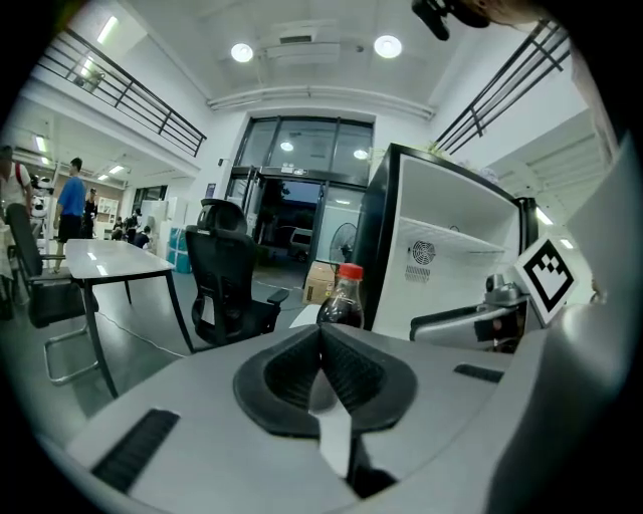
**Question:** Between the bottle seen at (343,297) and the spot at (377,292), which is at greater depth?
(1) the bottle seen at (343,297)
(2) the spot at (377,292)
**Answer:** (2) the spot at (377,292)

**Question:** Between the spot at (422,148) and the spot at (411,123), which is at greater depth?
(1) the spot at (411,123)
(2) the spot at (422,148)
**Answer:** (1) the spot at (411,123)

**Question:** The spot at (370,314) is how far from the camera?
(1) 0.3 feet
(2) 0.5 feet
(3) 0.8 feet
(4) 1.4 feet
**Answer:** (3) 0.8 feet

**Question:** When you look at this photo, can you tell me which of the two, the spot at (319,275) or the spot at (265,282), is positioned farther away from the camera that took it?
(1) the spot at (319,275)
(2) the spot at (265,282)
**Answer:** (2) the spot at (265,282)

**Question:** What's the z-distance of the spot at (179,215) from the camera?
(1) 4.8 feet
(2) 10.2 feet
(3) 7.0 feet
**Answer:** (2) 10.2 feet

